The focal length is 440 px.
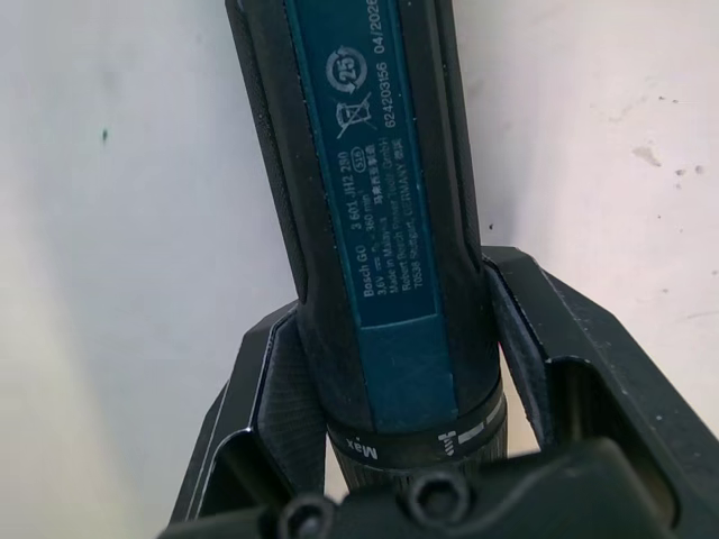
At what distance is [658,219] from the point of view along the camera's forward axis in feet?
0.328

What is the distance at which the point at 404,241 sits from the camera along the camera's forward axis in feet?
0.226

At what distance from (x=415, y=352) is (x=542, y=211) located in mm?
51

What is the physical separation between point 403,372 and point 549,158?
0.192 ft

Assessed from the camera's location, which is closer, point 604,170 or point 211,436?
point 211,436

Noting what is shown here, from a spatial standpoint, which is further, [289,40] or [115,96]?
[115,96]

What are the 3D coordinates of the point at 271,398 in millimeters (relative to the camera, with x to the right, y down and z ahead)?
(-14, 20, 68)

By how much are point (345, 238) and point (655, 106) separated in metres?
0.075

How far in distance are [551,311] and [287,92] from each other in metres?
0.051

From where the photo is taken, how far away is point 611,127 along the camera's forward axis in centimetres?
9.4

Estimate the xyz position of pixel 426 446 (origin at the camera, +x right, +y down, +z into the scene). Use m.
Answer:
(0.012, 0.033, 0.079)

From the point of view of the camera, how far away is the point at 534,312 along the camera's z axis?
6.7 cm

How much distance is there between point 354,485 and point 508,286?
52mm

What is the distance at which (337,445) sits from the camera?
0.088m

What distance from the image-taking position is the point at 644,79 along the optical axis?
0.090 metres

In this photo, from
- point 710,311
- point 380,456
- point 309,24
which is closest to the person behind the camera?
point 309,24

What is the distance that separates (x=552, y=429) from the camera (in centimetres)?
6.4

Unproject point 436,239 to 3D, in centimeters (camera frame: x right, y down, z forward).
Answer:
(1.2, -0.4, 6.9)

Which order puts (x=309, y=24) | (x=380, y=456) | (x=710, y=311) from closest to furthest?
1. (x=309, y=24)
2. (x=380, y=456)
3. (x=710, y=311)

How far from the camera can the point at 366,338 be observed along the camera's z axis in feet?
0.243

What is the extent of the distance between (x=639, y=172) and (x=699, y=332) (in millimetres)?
46

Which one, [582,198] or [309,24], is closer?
[309,24]

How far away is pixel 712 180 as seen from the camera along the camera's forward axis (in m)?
0.096
